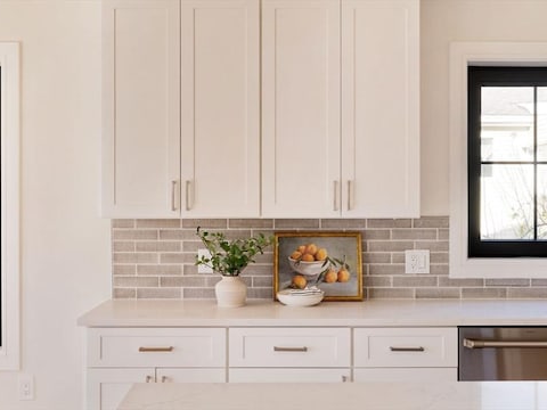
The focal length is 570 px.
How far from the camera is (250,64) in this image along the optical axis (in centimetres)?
257

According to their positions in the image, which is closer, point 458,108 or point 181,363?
point 181,363

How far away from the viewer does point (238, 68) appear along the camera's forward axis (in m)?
2.57

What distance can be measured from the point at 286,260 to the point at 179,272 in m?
0.55

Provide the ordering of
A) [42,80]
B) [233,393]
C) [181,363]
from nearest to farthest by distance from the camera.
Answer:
[233,393] → [181,363] → [42,80]

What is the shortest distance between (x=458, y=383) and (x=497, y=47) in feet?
6.74

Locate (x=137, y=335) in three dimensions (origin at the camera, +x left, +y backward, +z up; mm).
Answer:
(573, -2379, -549)

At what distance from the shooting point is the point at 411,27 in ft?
8.50

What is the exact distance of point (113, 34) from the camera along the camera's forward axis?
2.57 metres

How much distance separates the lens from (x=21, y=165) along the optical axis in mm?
2867

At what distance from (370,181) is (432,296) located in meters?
0.76

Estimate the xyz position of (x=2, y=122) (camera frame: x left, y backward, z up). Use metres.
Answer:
(1.37, -2.86, 0.42)

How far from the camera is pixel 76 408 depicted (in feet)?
9.48

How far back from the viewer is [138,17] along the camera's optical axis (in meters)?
2.57

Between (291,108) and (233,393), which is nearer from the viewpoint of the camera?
(233,393)

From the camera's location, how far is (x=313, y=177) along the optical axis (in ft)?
8.49

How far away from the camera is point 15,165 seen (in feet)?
9.37

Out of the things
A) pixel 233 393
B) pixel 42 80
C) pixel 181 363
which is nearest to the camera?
pixel 233 393

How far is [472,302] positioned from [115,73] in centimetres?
203

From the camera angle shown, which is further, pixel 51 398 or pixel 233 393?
pixel 51 398

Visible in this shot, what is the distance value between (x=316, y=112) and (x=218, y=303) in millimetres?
1002

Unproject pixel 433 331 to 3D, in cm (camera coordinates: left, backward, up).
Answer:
(-68, -241, -54)

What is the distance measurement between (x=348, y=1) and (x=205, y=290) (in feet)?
5.12
